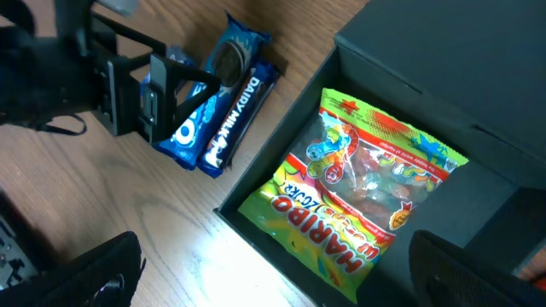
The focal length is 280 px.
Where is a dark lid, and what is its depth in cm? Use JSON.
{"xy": [461, 47], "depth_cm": 21.5}
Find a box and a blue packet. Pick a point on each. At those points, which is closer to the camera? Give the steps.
Box: pixel (398, 63), depth ≈ 21.0 cm
Blue packet: pixel (215, 159), depth ≈ 31.2 cm
Compare the depths: 21.0 < 31.2
Closer to the camera: box
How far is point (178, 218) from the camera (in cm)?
35.3
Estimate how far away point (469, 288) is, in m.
0.062
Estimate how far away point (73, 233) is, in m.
0.408
